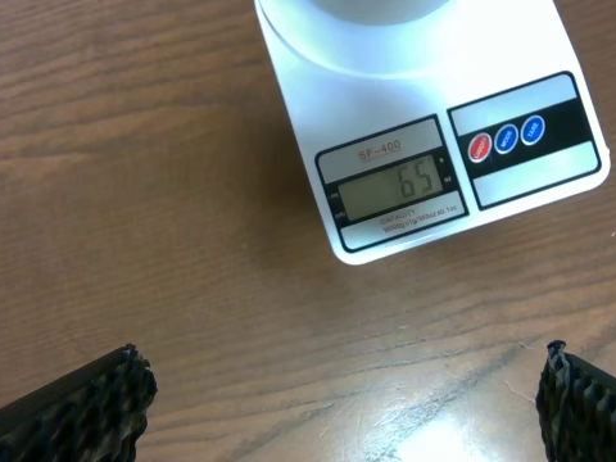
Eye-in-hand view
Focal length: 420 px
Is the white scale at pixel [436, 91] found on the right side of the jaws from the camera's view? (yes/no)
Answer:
yes
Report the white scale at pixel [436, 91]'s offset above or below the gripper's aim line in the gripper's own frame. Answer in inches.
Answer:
up by 1.7 inches
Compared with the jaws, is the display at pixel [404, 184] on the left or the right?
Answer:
right
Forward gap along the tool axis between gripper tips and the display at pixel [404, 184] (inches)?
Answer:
approximately 5.3 inches
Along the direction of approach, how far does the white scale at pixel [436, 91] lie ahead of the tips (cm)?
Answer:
approximately 15.6 centimetres
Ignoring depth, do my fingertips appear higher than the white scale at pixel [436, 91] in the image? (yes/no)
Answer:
no
